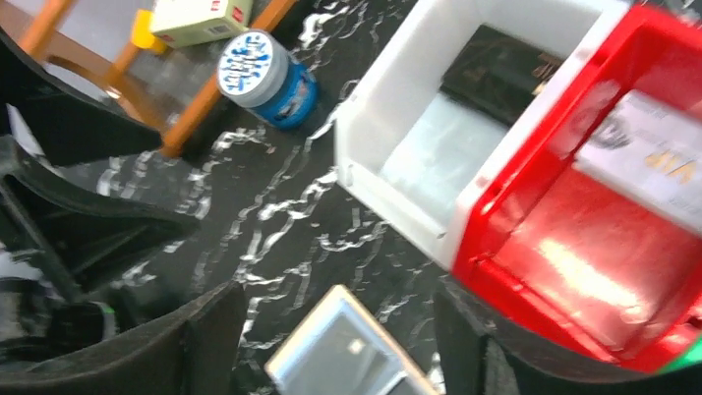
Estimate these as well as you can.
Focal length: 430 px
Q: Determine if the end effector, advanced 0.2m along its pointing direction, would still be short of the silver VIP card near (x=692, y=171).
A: no
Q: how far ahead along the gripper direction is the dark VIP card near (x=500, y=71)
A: ~21.9cm
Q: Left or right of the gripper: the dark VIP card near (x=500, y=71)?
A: right
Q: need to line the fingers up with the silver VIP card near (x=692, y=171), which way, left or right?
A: right
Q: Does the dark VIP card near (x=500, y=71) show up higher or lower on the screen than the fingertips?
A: higher
